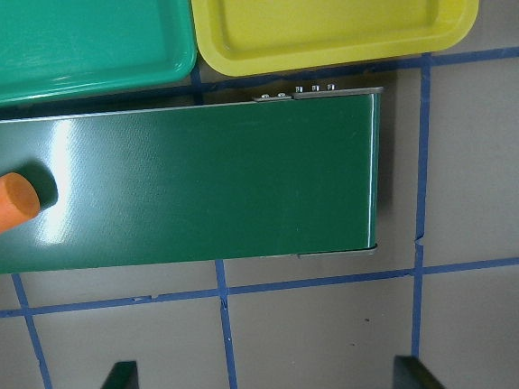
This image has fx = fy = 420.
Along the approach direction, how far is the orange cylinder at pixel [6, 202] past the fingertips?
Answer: 223 millimeters
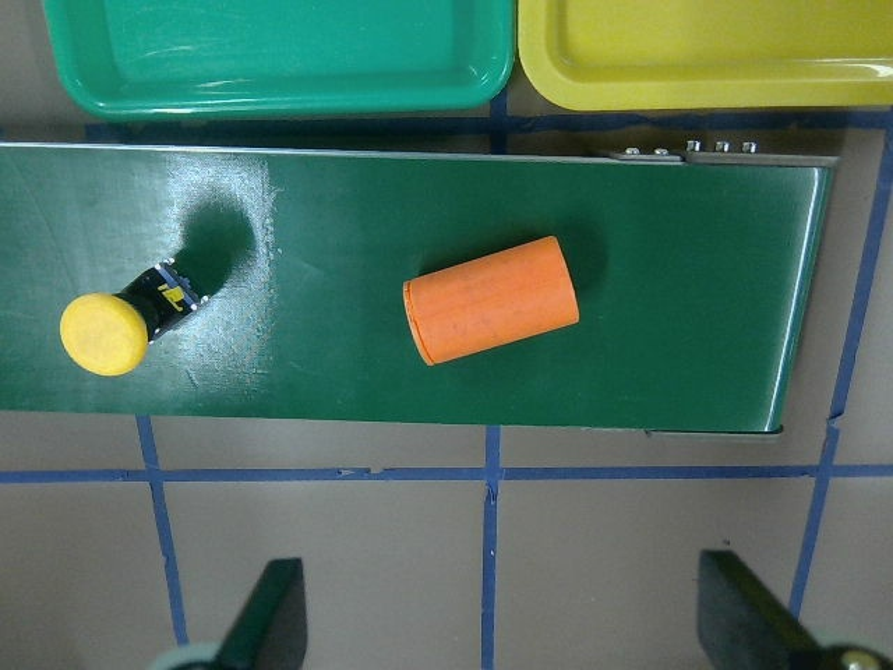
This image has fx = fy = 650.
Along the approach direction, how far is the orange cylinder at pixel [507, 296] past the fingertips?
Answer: 169 millimeters
